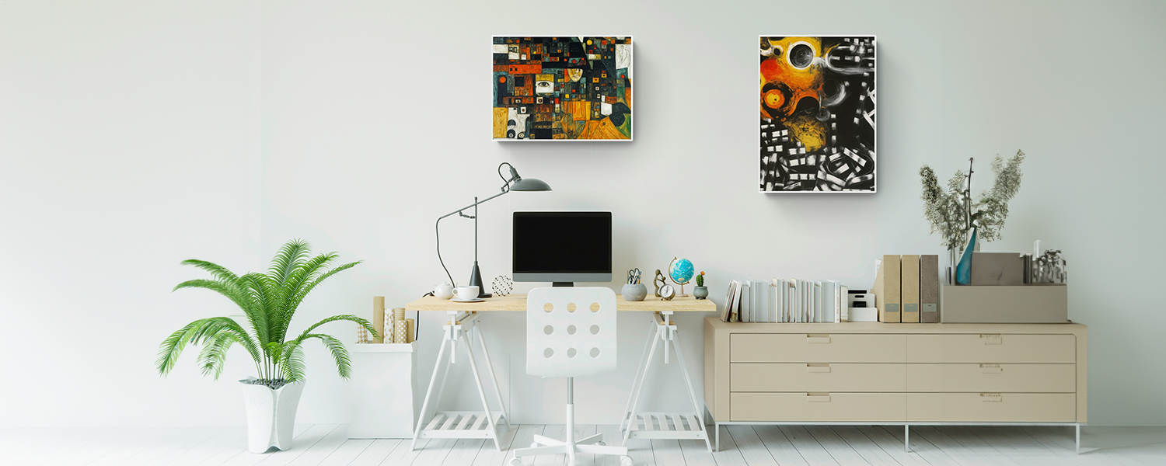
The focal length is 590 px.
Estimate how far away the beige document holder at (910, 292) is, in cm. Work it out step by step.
Endpoints: (910, 254), (910, 322)
True size ≈ 34.3 cm
Size in the image = 322 - 254 = 68 px
Depth = focal length · true size / size in the image = 590 · 34.3 / 68 = 297.6 cm
